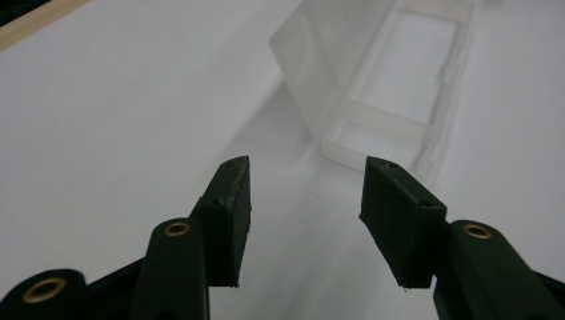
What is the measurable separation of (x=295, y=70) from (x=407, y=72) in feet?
0.440

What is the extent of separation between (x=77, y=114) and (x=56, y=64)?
0.081 metres

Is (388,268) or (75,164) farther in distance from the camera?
(75,164)

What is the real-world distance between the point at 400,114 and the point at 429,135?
0.090 ft

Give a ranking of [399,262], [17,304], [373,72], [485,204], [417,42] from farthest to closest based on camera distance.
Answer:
[417,42] > [373,72] > [485,204] > [399,262] > [17,304]

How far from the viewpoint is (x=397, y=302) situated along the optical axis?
156 mm

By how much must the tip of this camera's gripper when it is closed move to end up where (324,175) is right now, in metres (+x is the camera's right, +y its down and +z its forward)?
(0.019, 0.003, 0.087)

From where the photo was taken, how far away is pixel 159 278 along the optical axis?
0.176 ft

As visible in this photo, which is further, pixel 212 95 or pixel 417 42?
pixel 417 42

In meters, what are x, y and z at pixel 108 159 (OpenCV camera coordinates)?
(-0.130, -0.001, 0.215)

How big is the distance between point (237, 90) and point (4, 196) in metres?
0.185

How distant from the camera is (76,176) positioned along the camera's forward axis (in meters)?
0.208

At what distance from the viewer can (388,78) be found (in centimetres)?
25.0

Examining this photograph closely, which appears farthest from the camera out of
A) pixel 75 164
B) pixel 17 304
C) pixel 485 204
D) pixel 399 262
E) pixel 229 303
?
pixel 75 164

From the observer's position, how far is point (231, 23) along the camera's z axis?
0.305 meters

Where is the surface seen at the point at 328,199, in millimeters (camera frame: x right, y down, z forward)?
(30, 26, 190)

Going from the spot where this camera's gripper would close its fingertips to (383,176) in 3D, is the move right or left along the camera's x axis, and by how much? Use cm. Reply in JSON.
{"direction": "right", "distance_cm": 2.1}

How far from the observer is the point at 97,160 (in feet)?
0.706

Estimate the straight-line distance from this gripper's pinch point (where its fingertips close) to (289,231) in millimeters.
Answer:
76

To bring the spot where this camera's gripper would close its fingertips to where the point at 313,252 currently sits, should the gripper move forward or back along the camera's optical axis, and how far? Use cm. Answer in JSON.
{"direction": "forward", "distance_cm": 5.8}

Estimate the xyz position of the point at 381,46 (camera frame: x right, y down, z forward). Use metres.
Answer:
(0.094, -0.109, 0.275)

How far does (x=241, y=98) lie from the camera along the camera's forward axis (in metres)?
0.244

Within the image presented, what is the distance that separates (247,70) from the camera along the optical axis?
0.863ft

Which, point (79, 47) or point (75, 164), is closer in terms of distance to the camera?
point (75, 164)

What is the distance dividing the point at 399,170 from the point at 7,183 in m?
0.264

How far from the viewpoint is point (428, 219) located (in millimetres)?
71

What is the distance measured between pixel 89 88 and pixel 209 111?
4.67 inches
